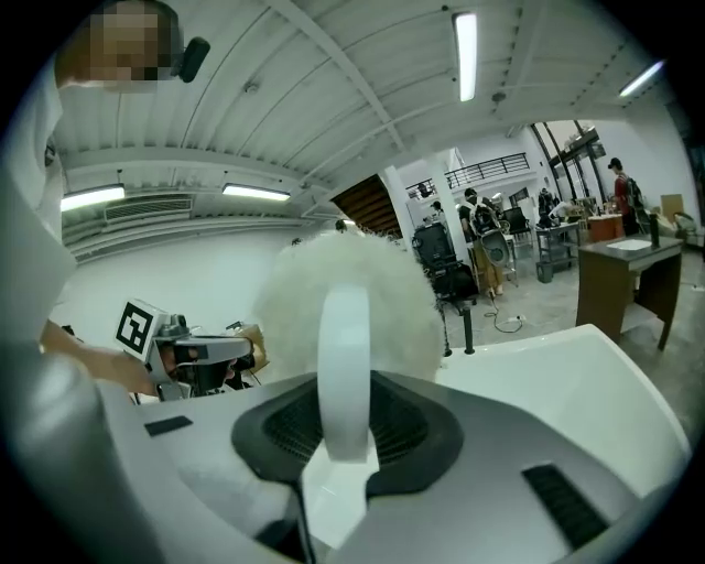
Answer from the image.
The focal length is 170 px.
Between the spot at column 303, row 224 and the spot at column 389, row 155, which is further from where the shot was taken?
spot at column 303, row 224
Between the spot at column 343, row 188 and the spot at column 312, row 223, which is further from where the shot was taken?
spot at column 312, row 223
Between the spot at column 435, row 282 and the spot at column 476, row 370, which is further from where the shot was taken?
spot at column 435, row 282
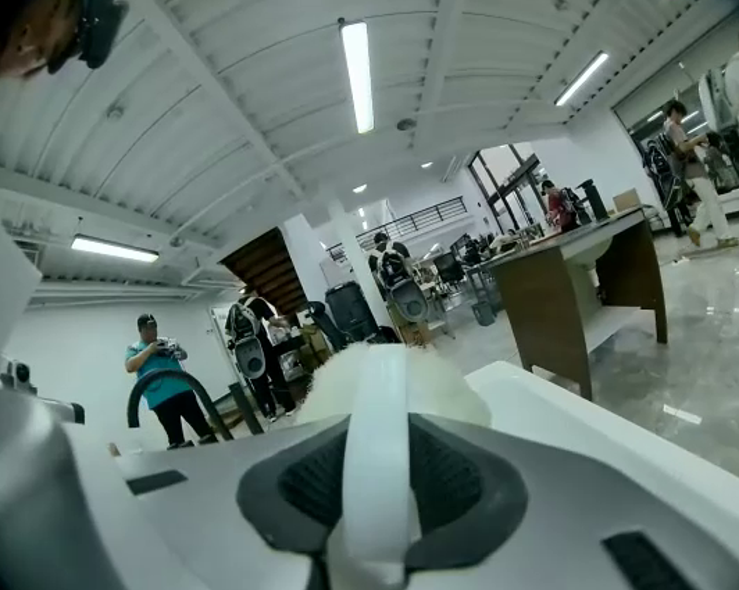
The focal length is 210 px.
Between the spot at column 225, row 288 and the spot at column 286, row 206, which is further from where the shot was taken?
spot at column 225, row 288
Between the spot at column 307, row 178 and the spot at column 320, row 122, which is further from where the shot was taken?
spot at column 307, row 178
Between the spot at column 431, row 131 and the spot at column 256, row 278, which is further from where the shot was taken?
spot at column 256, row 278
